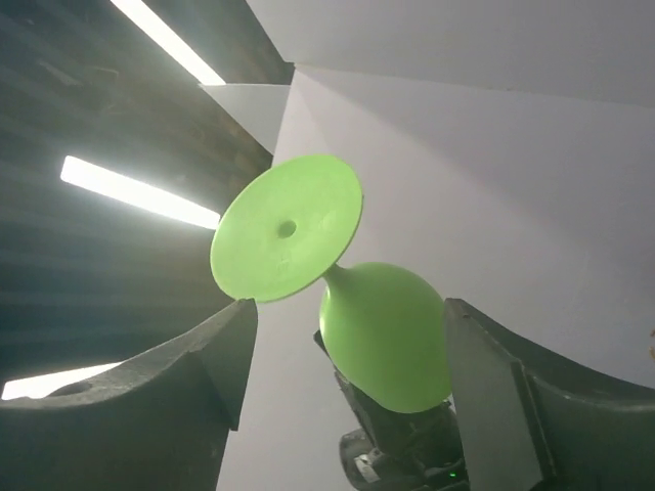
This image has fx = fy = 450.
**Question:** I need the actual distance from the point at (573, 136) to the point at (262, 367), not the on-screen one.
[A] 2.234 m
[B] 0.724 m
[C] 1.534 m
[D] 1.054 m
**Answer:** [B] 0.724 m

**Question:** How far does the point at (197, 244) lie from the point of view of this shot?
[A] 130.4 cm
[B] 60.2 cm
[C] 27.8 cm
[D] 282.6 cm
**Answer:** [D] 282.6 cm

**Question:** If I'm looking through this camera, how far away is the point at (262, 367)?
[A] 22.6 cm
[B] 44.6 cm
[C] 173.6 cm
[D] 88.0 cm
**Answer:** [D] 88.0 cm

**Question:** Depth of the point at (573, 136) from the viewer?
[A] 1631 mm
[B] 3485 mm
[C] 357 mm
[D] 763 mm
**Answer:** [D] 763 mm

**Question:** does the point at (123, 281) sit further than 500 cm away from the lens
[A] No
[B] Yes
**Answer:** [A] No

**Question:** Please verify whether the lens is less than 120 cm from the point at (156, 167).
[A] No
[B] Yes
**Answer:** [A] No

